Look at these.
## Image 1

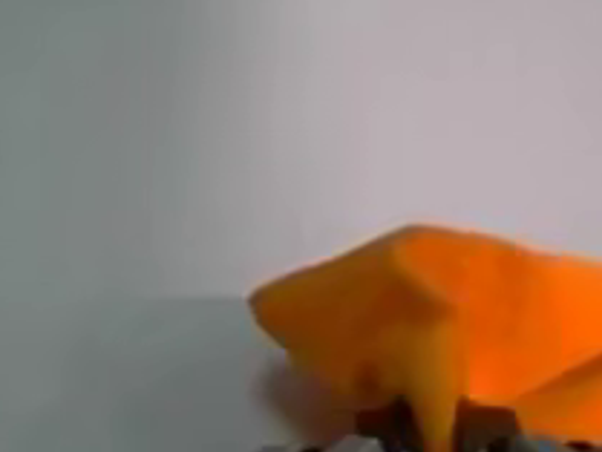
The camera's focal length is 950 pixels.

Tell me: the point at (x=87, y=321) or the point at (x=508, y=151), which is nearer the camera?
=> the point at (x=87, y=321)
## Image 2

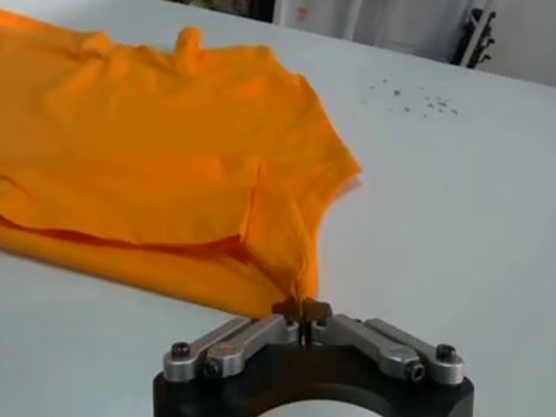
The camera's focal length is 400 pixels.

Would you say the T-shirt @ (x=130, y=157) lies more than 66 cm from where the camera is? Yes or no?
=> no
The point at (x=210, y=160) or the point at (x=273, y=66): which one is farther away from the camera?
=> the point at (x=273, y=66)
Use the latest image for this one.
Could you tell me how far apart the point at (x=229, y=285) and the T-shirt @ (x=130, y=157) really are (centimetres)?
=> 12.7 cm
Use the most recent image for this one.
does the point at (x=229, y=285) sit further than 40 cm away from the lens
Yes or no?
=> no
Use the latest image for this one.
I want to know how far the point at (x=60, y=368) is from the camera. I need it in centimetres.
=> 18.6 cm
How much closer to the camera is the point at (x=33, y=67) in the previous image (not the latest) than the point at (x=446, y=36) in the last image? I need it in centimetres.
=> 136.7 cm
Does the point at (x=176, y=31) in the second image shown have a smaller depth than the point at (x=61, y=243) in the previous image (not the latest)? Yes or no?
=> no
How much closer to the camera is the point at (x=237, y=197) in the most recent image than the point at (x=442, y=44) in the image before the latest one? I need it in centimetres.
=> 14.5 cm
